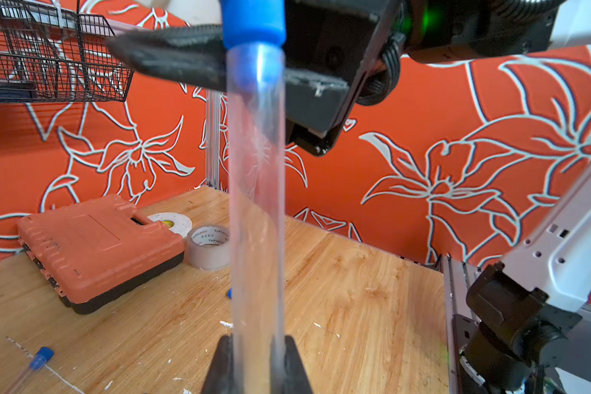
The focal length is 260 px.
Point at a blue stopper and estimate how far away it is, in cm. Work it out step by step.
Position in the image: (252, 5)
Edge pixels: (222, 17), (284, 16)
Size in pixels = √((284 - 222)² + (17 - 16)²) = 62 px
Physical size ≈ 1.6 cm
Depth = focal length · physical size / size in pixels = 260 · 1.6 / 62 = 6.7 cm
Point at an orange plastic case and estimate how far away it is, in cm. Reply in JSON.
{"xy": [97, 248], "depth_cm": 42.6}
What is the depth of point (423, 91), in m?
0.567
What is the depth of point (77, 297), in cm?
35.8
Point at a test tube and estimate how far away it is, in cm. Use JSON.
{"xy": [254, 62], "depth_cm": 6.4}
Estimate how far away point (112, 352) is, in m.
0.335
